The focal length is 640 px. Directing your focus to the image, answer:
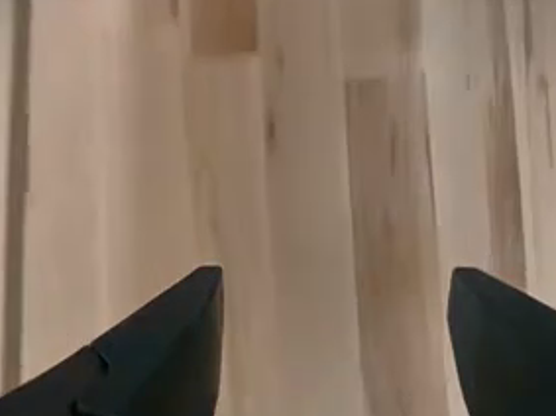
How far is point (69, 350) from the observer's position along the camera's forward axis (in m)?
0.357

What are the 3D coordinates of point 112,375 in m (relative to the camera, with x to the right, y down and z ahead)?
(-0.017, 0.017, 0.067)

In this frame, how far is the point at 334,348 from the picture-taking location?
1.115ft

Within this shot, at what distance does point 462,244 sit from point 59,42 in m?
0.248

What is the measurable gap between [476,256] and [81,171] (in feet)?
0.719

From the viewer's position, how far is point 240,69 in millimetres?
346

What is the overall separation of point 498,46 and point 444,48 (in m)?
0.028

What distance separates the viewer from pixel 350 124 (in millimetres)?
338

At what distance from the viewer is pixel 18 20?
361 mm

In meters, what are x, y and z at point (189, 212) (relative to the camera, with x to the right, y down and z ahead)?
(-0.048, 0.002, 0.348)

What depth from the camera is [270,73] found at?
1.127 feet

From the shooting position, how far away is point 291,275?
1.123 feet

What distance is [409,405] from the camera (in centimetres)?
33.5

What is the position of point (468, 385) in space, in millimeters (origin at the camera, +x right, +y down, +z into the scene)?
(28, 26, 94)

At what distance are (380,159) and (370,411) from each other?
133 mm

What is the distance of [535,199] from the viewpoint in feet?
1.073

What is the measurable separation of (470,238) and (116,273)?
19.2cm

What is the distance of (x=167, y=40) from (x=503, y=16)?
0.595 feet
